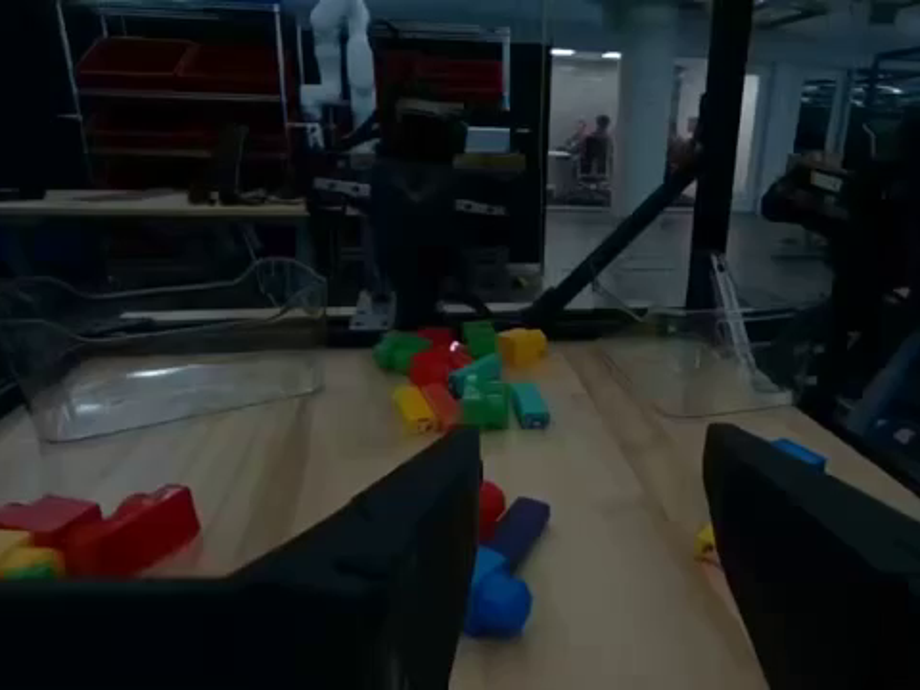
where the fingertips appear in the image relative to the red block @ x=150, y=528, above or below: above
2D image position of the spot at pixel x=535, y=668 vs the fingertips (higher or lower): lower
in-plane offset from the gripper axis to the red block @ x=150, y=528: left: 24.3 cm; down: 16.6 cm
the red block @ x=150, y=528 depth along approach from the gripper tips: 20.7 cm
